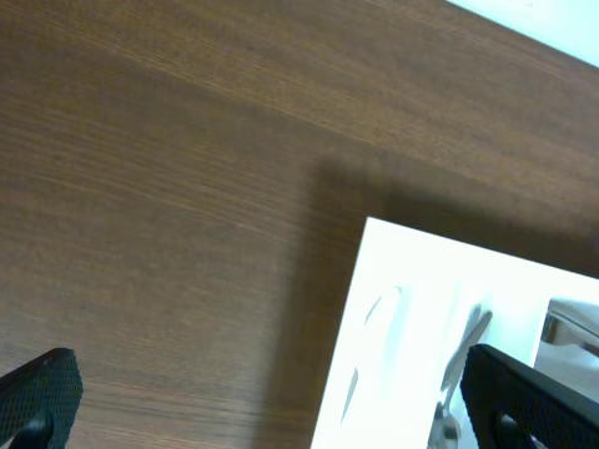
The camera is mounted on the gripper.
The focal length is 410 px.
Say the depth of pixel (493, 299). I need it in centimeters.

38.8 centimeters.

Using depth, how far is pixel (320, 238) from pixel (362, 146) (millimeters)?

89 millimeters.

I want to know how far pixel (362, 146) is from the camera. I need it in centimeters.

35.9 centimeters.

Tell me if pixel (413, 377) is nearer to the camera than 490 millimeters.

Yes.

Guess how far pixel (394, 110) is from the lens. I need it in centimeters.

36.7 centimeters.

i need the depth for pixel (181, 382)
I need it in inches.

12.7 inches.

